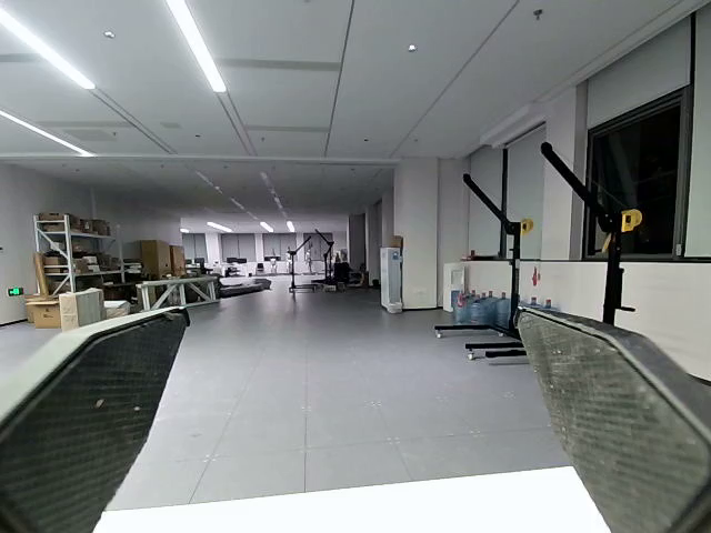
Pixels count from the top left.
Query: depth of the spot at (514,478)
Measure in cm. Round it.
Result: Close to 45 cm.
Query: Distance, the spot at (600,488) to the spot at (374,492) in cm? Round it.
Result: 42 cm or so.
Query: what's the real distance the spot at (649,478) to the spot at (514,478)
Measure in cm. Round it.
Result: The distance is about 48 cm.
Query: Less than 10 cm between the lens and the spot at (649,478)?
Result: Yep.
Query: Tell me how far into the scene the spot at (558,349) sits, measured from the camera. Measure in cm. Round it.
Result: I'd say 8 cm.
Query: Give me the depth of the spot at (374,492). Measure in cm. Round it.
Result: Roughly 42 cm.
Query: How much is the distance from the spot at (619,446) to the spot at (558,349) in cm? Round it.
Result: It comes to 2 cm.
